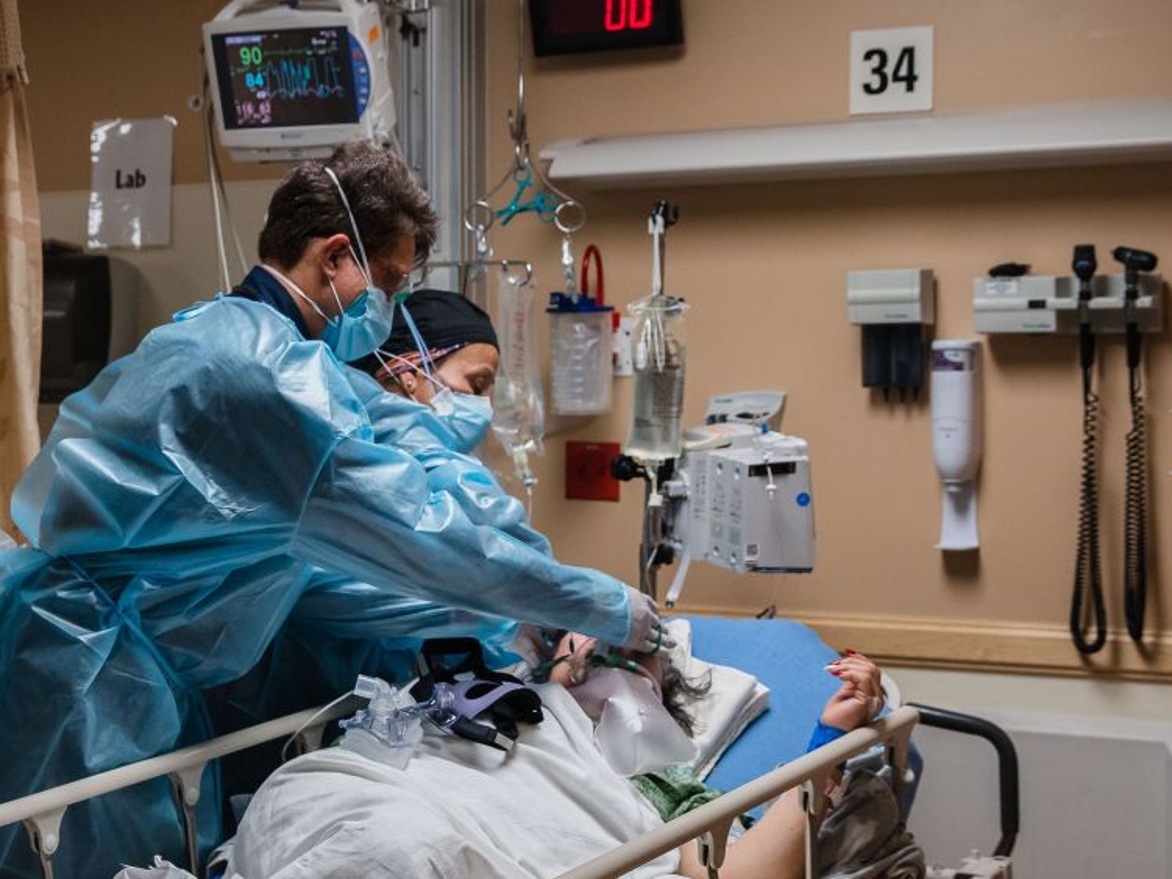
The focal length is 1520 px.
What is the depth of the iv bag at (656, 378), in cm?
237.5
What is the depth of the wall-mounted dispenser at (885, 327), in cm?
303.7
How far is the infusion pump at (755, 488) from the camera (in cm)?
221.5
